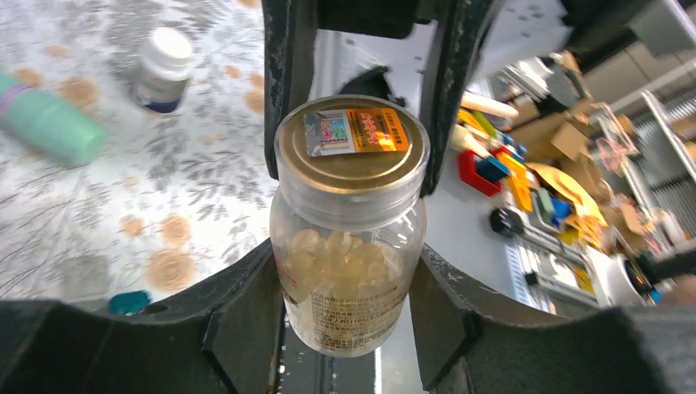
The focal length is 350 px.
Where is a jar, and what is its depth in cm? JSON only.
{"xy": [346, 207], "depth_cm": 9.2}
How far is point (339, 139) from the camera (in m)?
0.095
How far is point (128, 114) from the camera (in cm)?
37.6
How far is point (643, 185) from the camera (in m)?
3.262
